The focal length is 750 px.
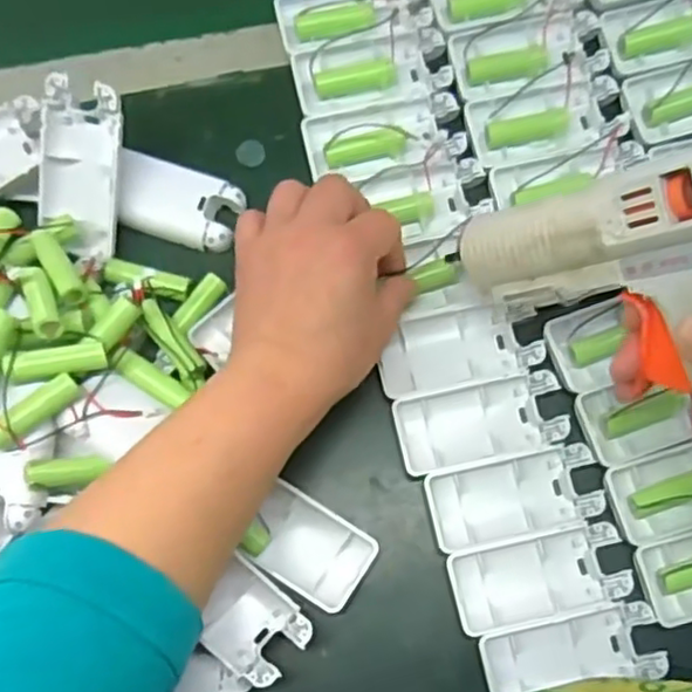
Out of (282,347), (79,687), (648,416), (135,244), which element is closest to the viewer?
(79,687)

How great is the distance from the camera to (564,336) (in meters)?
0.44

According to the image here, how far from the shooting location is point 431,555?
404 mm

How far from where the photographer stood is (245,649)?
1.227 ft

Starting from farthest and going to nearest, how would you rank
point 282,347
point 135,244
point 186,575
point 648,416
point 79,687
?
point 135,244 > point 648,416 > point 282,347 > point 186,575 > point 79,687

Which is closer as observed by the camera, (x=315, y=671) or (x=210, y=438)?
(x=210, y=438)

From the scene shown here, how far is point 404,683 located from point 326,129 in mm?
325

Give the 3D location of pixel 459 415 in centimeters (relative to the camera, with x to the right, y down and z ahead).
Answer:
(6.6, 4.2, 42.9)

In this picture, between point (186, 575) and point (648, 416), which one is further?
point (648, 416)

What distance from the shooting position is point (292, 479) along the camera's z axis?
0.42 metres

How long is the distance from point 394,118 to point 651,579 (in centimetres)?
31.0

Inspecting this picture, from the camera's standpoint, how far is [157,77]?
1.647ft

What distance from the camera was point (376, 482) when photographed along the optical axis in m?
0.42

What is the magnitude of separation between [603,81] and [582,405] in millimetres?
206

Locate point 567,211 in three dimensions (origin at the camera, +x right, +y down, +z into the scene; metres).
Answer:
(0.102, -0.059, 0.352)

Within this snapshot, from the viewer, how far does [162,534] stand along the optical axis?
312mm

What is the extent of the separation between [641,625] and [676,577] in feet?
0.11

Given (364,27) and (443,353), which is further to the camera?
(364,27)

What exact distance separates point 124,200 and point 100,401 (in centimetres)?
12.6

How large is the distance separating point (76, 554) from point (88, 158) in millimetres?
245

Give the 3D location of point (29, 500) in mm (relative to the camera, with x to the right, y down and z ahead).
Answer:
(-160, 81, 381)

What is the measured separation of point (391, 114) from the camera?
48.2 centimetres

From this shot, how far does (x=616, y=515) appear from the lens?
0.40 meters
